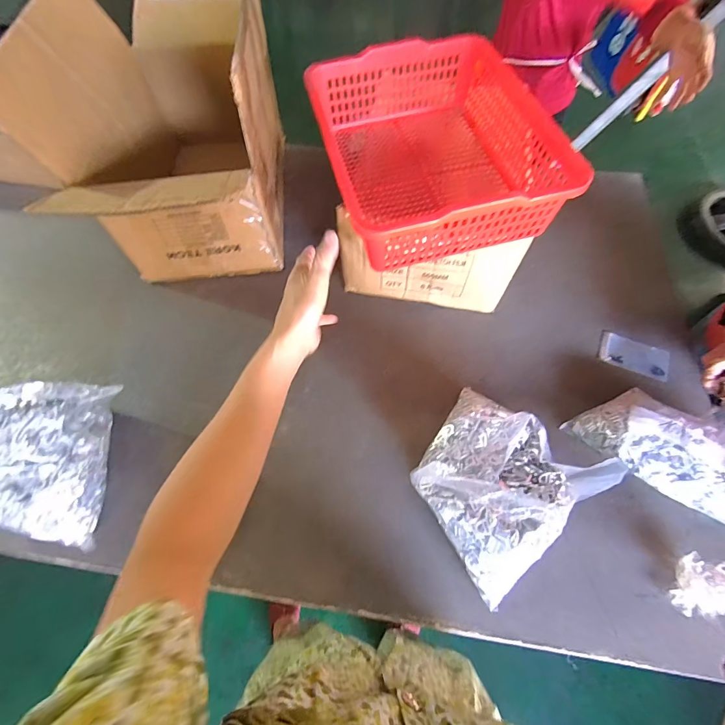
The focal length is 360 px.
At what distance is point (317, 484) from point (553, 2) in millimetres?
1267

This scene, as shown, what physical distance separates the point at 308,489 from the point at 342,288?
0.496 m

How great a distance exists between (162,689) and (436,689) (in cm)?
37.8

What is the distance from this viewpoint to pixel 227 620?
114.6 centimetres

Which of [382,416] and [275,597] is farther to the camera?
[382,416]

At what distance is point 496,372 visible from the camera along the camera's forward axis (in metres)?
0.812

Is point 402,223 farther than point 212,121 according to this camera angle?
No

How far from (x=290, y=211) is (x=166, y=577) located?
3.229ft

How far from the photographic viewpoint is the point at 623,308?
35.74 inches

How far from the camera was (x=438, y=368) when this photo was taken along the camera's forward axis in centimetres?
78.2

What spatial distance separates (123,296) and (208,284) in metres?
0.207

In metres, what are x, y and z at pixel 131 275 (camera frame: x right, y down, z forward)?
(-0.595, -0.225, 0.940)

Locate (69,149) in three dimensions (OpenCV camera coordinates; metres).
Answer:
(-0.570, -0.416, 0.711)

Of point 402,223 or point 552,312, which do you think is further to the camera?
point 552,312

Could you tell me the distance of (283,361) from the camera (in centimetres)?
34.9

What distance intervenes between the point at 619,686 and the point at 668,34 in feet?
5.493

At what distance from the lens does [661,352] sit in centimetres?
80.7

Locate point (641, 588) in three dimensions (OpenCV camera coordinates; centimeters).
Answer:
(46.9, 38.0, 61.3)

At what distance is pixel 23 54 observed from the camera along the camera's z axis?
2.208ft

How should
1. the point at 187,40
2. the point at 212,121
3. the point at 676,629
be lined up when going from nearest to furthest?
the point at 676,629
the point at 187,40
the point at 212,121

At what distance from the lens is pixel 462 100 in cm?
80.0

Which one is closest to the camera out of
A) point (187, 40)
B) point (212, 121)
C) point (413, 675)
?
point (413, 675)

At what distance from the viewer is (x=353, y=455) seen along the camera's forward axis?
29.40 inches
